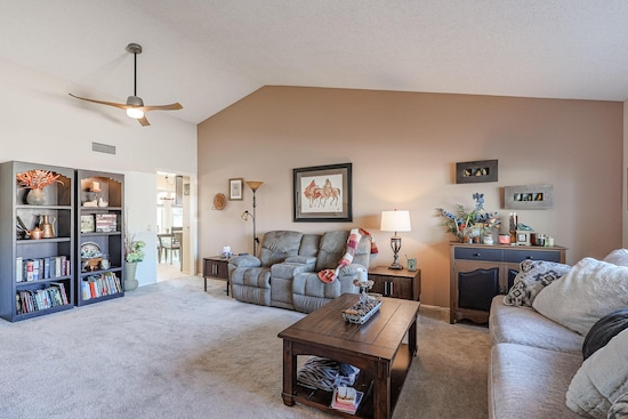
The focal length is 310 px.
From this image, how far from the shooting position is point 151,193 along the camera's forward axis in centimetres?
527

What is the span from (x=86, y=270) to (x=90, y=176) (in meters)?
1.32

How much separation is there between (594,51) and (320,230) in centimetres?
345

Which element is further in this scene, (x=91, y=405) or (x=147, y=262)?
(x=147, y=262)

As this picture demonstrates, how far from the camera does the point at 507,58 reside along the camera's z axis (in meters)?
2.78

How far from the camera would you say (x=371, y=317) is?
226cm

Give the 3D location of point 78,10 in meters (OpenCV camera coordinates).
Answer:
(-2.39, -2.01, 3.16)

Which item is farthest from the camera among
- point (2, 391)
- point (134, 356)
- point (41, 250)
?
point (41, 250)

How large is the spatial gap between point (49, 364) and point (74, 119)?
3419 mm

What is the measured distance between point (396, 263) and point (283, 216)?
6.53 feet

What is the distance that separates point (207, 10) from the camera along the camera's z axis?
307cm

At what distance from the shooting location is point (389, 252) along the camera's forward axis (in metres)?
4.31

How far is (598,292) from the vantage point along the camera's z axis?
187 cm

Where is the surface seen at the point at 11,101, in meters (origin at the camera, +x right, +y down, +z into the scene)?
(-3.70, -1.32, 3.77)

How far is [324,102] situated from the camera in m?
4.76

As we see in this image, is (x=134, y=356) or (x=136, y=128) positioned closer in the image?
(x=134, y=356)

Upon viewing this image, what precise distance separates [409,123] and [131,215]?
4.49 meters

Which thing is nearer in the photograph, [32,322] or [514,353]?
[514,353]

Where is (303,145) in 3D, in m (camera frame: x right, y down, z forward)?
(-0.18, -1.00, 4.96)

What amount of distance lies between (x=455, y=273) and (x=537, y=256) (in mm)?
761

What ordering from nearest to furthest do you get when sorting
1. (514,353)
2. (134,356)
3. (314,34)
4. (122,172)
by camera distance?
(514,353) → (134,356) → (314,34) → (122,172)

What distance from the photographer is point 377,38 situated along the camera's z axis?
286cm

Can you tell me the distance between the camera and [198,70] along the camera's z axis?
452cm
